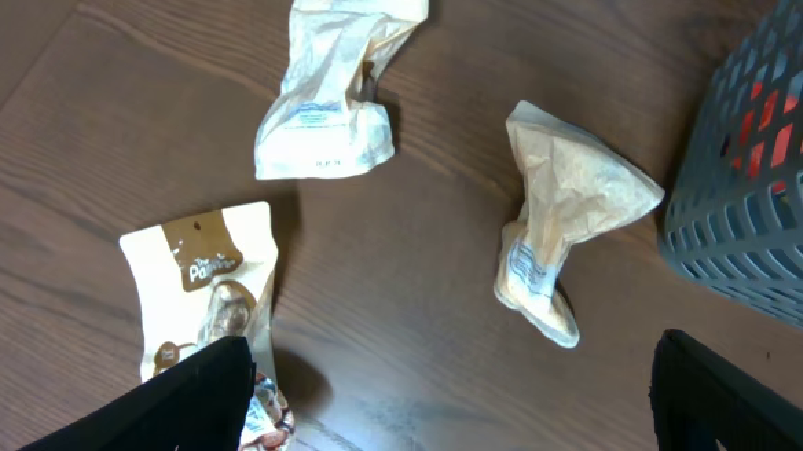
How far is the tan packet at (x=202, y=257) from me, looking through this camera?
about 394 mm
How should I move, left or right, to get my gripper in line with the tan packet at (x=202, y=257)?
left
How much do the fingers need to go left or right to get in line with the cream packet at (x=590, y=194)?
144 mm right
how far in front of the tool tip is the cream packet at (x=590, y=194), along the approach
about 279 mm
